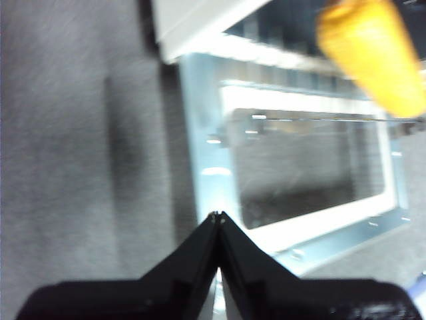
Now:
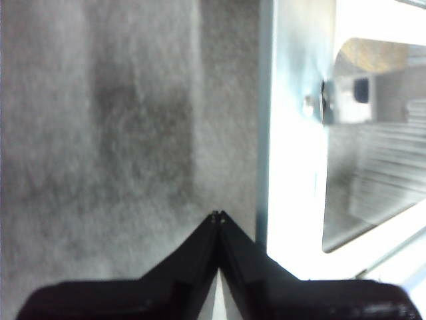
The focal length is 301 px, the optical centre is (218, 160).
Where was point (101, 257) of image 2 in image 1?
[115, 236]
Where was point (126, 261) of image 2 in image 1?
[129, 241]
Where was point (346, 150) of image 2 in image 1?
[275, 180]
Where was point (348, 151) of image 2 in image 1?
[277, 181]
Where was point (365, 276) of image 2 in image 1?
[283, 249]
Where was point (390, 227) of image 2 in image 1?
[301, 221]
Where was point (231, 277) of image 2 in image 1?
on the gripper
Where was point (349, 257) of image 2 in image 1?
[268, 234]
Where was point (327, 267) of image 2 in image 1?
[251, 237]
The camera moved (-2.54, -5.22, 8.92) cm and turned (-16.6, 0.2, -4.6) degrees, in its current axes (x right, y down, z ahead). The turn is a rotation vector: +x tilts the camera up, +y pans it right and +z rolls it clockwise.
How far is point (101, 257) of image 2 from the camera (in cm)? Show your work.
Same point in image 1: (115, 236)
Lens distortion: small
Corrected for the turn = (115, 236) rotated by (16.6, -0.2, 4.6) degrees = (114, 139)
Shift in y = 139 − 257 = -118 px
Pixels from centre = 139 − 160 = -21 px
Depth = (focal length × move down − pixels from centre × move ahead) / shift = (301 × (-5.22) − (-21) × 8.92) / (-118) = (-1571.22 − (-187.32)) / (-118) = -1383.9 / (-118) = 11.7 cm
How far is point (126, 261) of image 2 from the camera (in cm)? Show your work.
Same point in image 1: (129, 241)
Lens distortion: small
Corrected for the turn = (129, 241) rotated by (16.6, -0.2, 4.6) degrees = (128, 145)
Shift in y = 145 − 261 = -116 px
Pixels from centre = 145 − 160 = -15 px
Depth = (focal length × move down − pixels from centre × move ahead) / shift = (301 × (-5.22) − (-15) × 8.92) / (-116) = (-1571.22 − (-133.8)) / (-116) = -1437.42 / (-116) = 12.4 cm
